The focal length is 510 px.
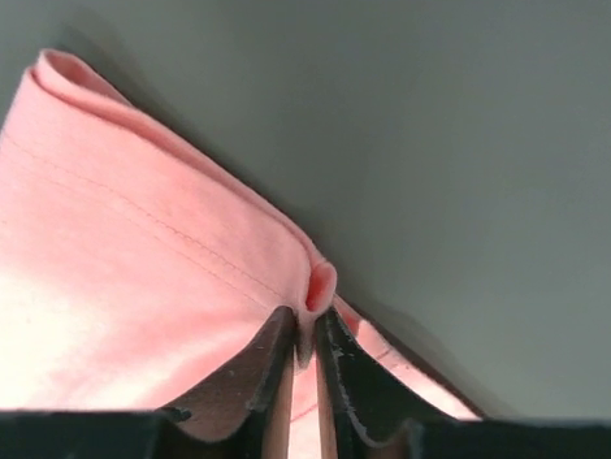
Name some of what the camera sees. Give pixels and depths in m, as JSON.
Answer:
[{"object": "pink cloth", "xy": [135, 267], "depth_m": 0.157}]

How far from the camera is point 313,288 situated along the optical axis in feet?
0.49

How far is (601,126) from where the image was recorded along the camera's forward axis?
12.0cm

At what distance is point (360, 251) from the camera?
147 millimetres

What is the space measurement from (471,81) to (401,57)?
18 mm

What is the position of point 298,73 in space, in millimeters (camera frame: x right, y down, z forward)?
(-2, -40, 131)

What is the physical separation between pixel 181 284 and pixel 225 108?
0.180 feet

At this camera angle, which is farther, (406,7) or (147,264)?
(147,264)

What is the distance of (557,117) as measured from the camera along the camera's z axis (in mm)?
121

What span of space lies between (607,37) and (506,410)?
0.361 feet

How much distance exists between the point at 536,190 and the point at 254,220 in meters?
0.08

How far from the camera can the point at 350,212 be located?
0.14 m

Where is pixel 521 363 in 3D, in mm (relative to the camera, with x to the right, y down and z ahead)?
(65, 40, 150)

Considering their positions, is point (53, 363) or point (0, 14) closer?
point (0, 14)

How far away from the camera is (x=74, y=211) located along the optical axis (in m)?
0.15

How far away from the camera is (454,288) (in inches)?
5.70

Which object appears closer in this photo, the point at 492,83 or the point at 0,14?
the point at 492,83

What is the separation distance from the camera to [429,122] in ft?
0.42
